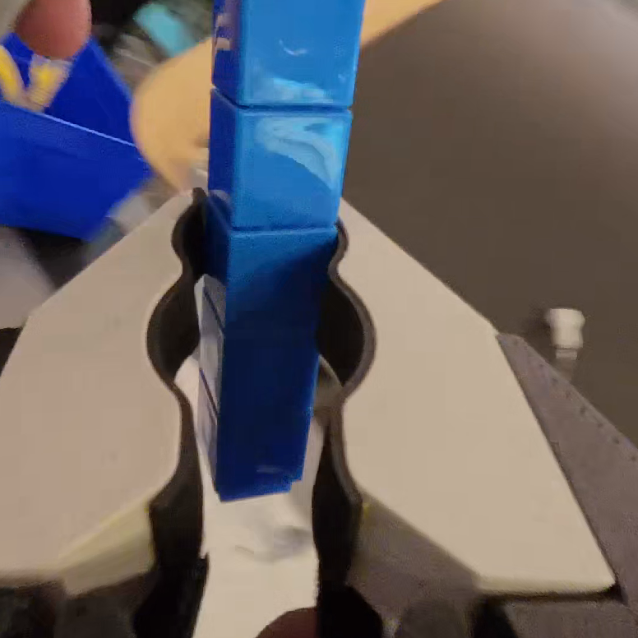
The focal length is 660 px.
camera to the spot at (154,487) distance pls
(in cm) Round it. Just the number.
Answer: 7
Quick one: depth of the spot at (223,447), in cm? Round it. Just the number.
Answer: 13
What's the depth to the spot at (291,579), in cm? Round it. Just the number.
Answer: 42
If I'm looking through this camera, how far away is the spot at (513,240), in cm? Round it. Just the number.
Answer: 34
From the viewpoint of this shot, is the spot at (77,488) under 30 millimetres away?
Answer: no
